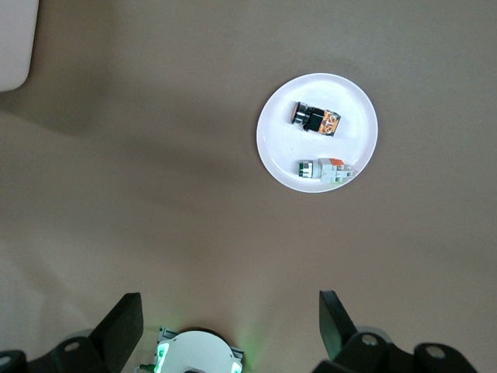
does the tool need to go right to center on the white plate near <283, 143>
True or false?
true
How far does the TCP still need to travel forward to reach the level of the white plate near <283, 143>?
About 33.1 centimetres along the axis.
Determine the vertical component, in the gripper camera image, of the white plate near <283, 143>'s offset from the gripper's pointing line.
Just 9.3 centimetres up.
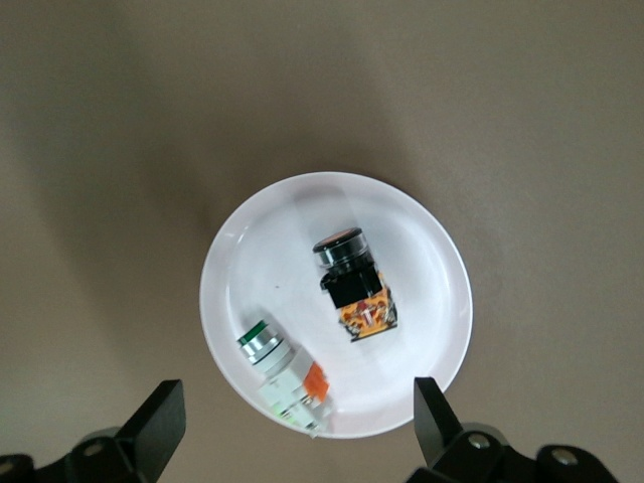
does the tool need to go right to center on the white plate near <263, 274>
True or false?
false
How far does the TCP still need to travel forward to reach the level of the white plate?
About 12.1 centimetres along the axis.
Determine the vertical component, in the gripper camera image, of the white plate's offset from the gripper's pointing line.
Just 2.4 centimetres up.
